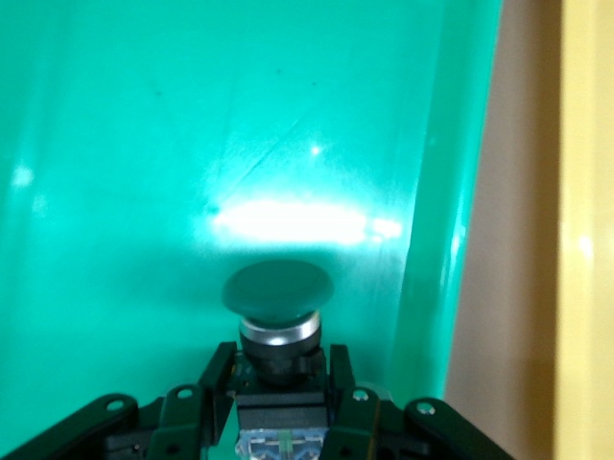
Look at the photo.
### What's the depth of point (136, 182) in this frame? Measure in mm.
Maybe 198 mm.

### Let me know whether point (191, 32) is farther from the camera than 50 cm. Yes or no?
No

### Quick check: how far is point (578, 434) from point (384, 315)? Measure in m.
About 0.118 m, straight-line.

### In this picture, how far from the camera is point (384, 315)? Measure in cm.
Close to 19.8 cm.

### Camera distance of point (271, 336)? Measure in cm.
It's roughly 12.8 cm from the lens.

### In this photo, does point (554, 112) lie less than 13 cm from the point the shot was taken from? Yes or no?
No

